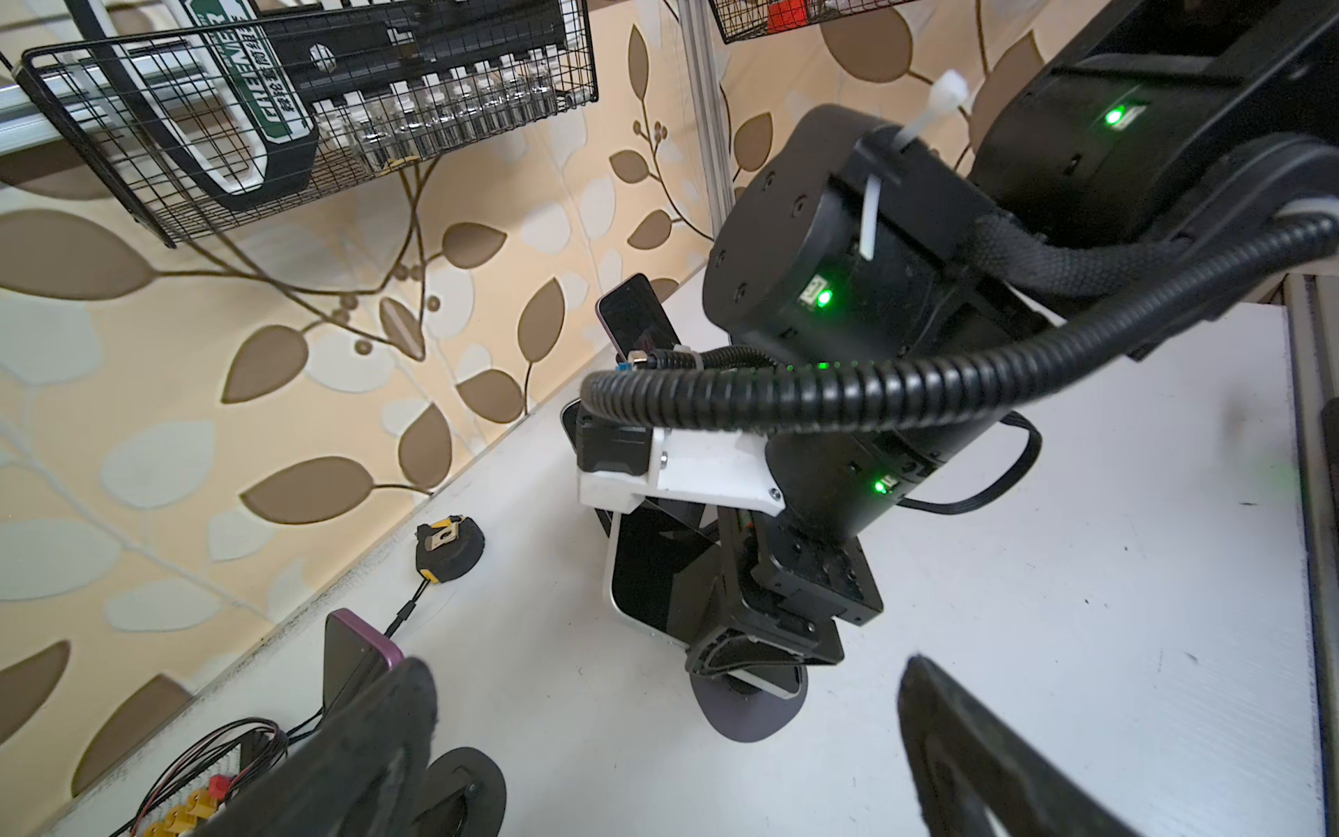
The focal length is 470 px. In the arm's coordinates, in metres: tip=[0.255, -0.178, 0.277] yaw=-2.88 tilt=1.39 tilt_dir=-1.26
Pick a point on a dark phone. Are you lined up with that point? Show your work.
Dark phone: at (630, 312)
Going straight down, the gripper lands: below the picture
Gap right in the picture: about -0.062 m
Gap up in the picture: about 0.407 m
Picture right, in the arm's axes = (cos(yaw), sin(yaw)) = (cos(-2.88), sin(-2.88)) = (-0.966, -0.259)
Picture up, in the arm's axes = (-sin(yaw), cos(yaw)) = (0.259, -0.966)
Move = gap right * picture right + gap up * picture up = -0.062 * (-0.966, -0.259) + 0.407 * (0.259, -0.966) = (0.165, -0.377) m
New position = tip + move = (0.255, -0.178) + (0.165, -0.377) = (0.420, -0.555) m
Distance to move = sqrt(0.165^2 + (-0.377)^2) = 0.412 m
Lined up (within 0.02 m)? 0.412 >= 0.02, so no
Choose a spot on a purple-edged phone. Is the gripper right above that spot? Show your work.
Purple-edged phone: at (365, 655)
Going straight down, the gripper lands: below the picture
Gap right in the picture: about -0.194 m
Gap up in the picture: about 0.085 m
Picture right, in the arm's axes = (cos(yaw), sin(yaw)) = (cos(-2.88), sin(-2.88)) = (-0.966, -0.259)
Picture up, in the arm's axes = (-sin(yaw), cos(yaw)) = (0.259, -0.966)
Move = gap right * picture right + gap up * picture up = -0.194 * (-0.966, -0.259) + 0.085 * (0.259, -0.966) = (0.209, -0.032) m
New position = tip + move = (0.255, -0.178) + (0.209, -0.032) = (0.464, -0.210) m
Distance to move = sqrt(0.209^2 + (-0.032)^2) = 0.211 m
Lined up (within 0.02 m)? 0.211 >= 0.02, so no
